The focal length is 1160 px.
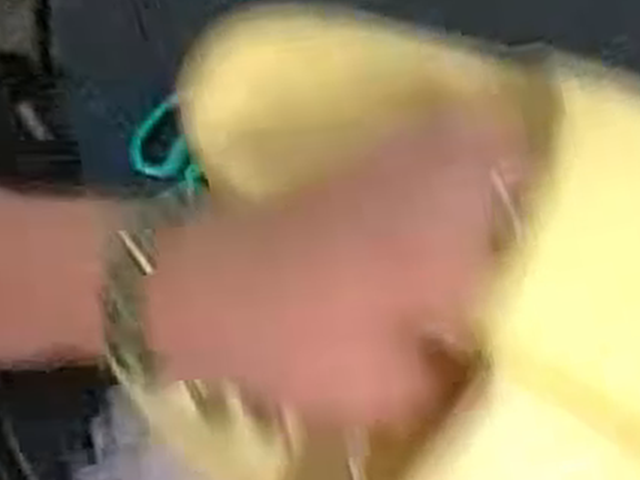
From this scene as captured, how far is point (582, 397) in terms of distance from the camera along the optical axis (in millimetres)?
335

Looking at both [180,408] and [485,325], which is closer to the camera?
[485,325]

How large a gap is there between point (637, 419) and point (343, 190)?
111mm

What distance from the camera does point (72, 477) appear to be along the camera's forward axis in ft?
2.183

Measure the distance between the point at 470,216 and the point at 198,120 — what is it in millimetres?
124

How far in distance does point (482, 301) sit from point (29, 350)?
0.151m

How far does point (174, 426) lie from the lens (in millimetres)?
399

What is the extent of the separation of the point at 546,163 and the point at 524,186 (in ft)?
0.034

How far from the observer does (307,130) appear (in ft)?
1.357

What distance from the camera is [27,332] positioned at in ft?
1.232

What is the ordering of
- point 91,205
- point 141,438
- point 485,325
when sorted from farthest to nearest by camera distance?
1. point 141,438
2. point 91,205
3. point 485,325

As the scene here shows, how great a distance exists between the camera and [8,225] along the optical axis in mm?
365

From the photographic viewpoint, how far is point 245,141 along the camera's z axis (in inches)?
16.36

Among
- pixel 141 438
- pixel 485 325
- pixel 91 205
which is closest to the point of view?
pixel 485 325

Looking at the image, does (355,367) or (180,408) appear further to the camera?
(180,408)

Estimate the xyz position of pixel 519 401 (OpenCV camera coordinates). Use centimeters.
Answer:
(5.7, 4.6, 32.9)

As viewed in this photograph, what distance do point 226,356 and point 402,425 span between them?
0.055 metres

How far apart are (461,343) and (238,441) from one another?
0.103 meters

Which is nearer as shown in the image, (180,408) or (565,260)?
(565,260)

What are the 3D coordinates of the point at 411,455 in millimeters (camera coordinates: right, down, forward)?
(27, 62, 335)

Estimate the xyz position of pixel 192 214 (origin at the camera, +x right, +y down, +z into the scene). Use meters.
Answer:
(-0.039, -0.008, 0.358)

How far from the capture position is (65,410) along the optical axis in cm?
67.1

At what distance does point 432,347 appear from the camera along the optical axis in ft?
1.090
